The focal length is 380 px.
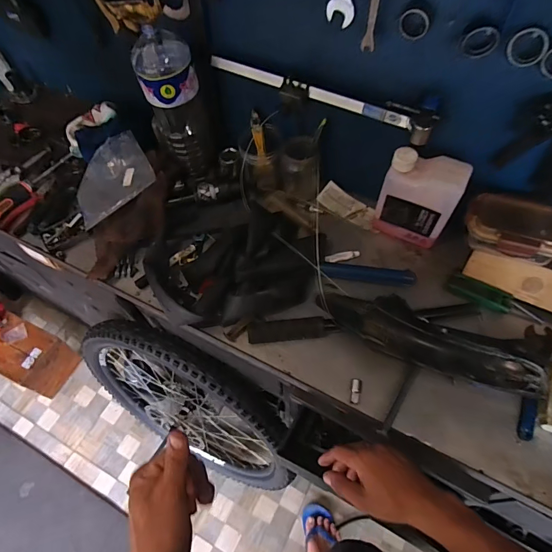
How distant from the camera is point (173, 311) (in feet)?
2.082

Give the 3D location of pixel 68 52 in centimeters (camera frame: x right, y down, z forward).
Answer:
(-48.1, -51.7, 88.8)

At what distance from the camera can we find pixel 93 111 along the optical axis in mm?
844

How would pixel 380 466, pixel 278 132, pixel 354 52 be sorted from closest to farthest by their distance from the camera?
pixel 380 466 → pixel 354 52 → pixel 278 132

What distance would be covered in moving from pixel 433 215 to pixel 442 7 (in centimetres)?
29.7

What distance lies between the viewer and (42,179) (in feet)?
2.763

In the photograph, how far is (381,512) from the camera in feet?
1.467

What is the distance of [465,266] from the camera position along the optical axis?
686mm

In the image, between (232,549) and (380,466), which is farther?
(232,549)

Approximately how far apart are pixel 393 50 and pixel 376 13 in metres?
0.056

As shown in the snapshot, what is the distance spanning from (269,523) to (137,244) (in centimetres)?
101.0

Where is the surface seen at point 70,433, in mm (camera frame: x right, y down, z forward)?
(-741, 566, 1380)

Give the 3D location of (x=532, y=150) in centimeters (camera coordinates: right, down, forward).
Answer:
(38.2, -18.7, 56.9)

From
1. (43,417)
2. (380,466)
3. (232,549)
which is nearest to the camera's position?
(380,466)

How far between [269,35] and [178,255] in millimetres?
406

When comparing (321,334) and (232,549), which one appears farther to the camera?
(232,549)

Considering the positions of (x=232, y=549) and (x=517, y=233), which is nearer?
(x=517, y=233)

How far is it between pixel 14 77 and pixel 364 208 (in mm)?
931

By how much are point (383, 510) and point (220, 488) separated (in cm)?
98.7

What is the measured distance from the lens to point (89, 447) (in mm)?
1355

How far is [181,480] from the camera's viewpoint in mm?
371

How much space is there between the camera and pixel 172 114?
2.379 ft

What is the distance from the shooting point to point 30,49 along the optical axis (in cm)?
92.7
